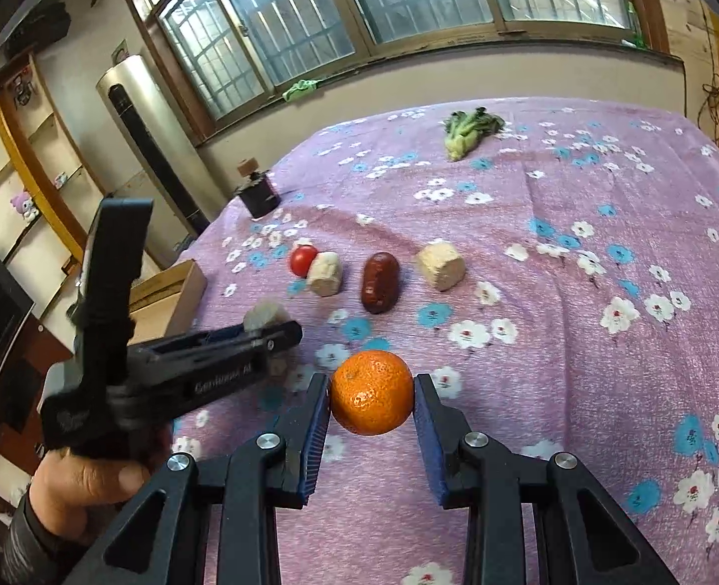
Which has the lower depth value, the spot at 339,322 or the spot at 265,458?

spot at 265,458

So how far away from us is the spot at 336,175 in this picture in meters?

0.457

Relative to the camera, is the spot at 110,292 nearer than the spot at 293,164? Yes or no?

yes

Of the spot at 566,330 and the spot at 314,564, is the latter farther from the camera? Yes or no?

no

How much is the distance from the spot at 265,458 to the spot at 314,564 in meters?

0.112

dist the spot at 293,164 to the spot at 339,322 in meters?

0.479

